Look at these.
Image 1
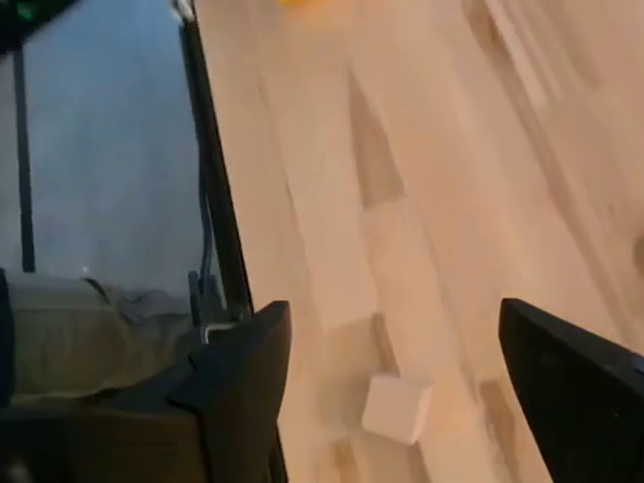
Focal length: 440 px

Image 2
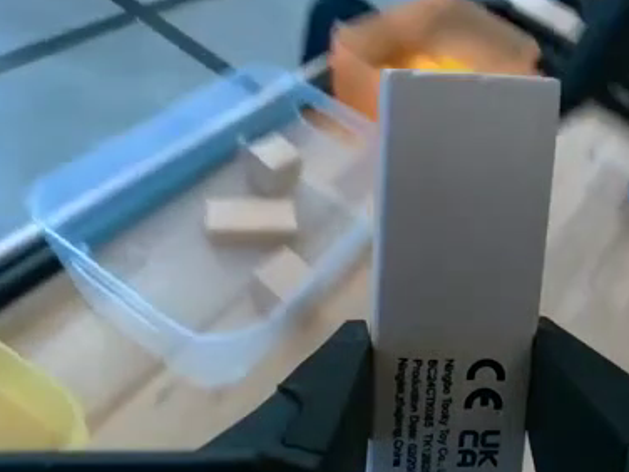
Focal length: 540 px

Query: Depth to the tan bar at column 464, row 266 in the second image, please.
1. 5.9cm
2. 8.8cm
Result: 2.
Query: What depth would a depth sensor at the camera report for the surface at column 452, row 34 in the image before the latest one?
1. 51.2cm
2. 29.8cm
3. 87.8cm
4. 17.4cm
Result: 2.
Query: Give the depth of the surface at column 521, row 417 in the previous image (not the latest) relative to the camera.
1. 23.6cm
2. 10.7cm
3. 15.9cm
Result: 1.
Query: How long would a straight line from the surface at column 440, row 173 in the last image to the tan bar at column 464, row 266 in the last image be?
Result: 1.6cm.
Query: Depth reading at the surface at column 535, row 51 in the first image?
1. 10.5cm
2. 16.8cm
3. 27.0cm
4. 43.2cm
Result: 3.
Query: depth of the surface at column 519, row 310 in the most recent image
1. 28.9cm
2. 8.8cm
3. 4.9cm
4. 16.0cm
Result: 2.
